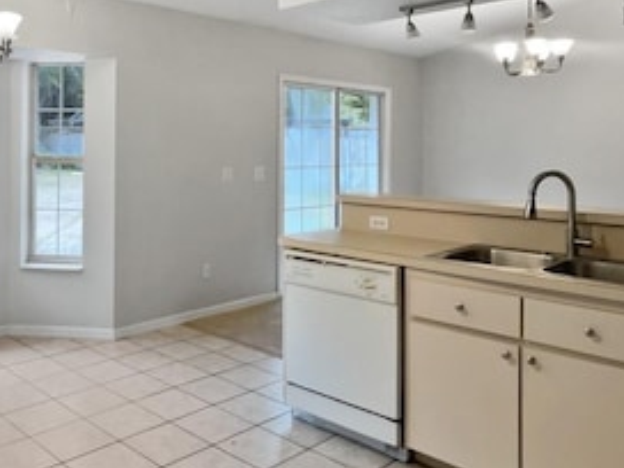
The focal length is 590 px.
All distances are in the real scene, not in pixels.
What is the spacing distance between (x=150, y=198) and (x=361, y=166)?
128 inches

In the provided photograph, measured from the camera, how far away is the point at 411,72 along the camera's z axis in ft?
24.4

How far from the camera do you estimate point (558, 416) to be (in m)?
2.48

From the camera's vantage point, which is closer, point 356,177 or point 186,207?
point 186,207

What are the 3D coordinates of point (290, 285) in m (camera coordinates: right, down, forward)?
(-0.15, 0.25, 3.16)

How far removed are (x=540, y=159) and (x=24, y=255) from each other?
5305 millimetres

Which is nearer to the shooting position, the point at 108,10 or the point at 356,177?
the point at 108,10

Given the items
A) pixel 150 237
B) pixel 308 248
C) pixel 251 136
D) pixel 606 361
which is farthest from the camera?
pixel 251 136

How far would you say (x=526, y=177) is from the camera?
23.0 ft

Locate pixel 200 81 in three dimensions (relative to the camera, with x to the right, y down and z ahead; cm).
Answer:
(-92, -125, 467)

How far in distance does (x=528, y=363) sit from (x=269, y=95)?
351 cm

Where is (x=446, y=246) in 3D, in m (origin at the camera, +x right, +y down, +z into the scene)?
(0.61, 0.04, 3.24)

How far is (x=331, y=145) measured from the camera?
21.3 feet

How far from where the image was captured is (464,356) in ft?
8.74

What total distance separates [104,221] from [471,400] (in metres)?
2.61

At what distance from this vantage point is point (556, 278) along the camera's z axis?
2.46 m

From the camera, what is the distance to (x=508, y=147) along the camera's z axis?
7119mm

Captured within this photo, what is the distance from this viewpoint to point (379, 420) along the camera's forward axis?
2.92 m

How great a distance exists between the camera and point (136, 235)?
4264 millimetres

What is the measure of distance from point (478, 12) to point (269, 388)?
3962 mm

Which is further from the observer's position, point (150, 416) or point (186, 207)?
point (186, 207)

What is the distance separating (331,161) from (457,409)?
4.10m

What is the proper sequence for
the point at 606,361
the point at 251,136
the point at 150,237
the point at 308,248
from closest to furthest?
1. the point at 606,361
2. the point at 308,248
3. the point at 150,237
4. the point at 251,136
